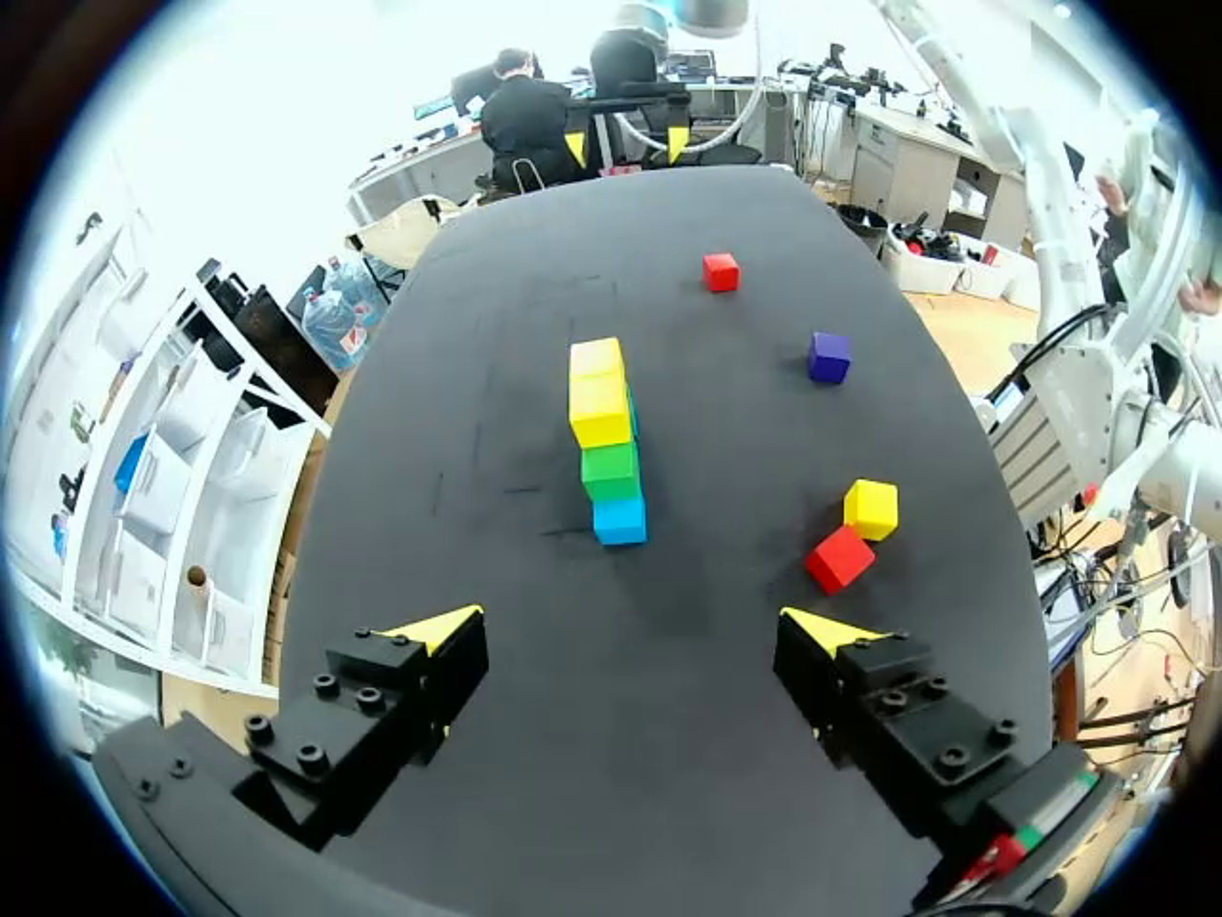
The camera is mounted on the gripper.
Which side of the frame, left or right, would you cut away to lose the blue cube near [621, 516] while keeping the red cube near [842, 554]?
left
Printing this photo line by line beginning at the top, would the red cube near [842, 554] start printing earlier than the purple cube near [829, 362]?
no
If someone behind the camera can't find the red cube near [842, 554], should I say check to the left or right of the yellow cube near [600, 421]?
right
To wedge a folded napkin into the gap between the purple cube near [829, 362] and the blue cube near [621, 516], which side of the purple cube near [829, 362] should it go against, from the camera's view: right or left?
left
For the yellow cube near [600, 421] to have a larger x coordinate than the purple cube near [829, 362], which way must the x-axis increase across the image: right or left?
left
